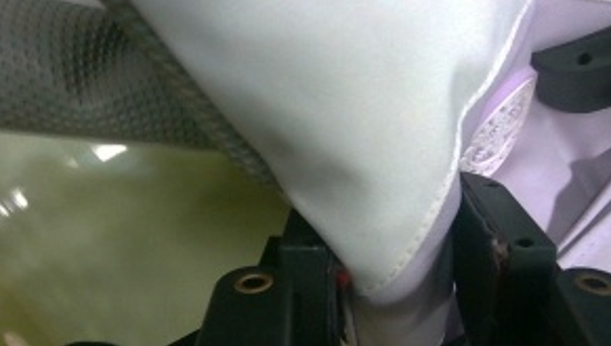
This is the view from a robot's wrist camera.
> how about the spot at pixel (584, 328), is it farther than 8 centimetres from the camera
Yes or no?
No.
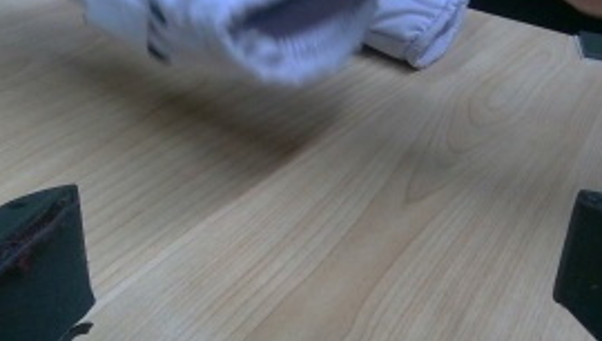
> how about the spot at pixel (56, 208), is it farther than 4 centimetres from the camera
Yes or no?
Yes.
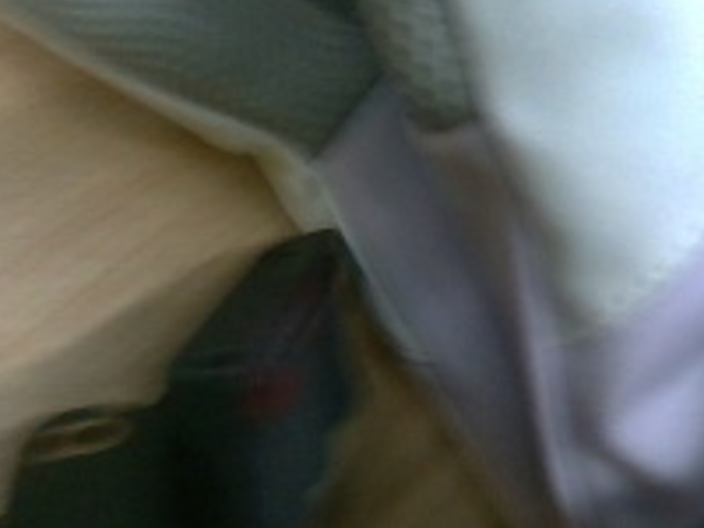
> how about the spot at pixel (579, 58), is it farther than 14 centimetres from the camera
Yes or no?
No.
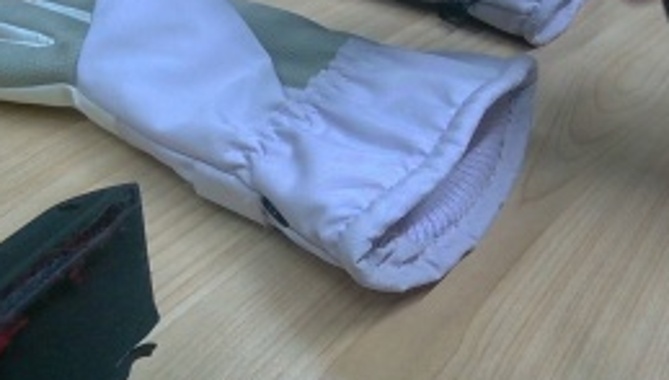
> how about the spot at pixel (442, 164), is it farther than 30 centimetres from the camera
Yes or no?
No.
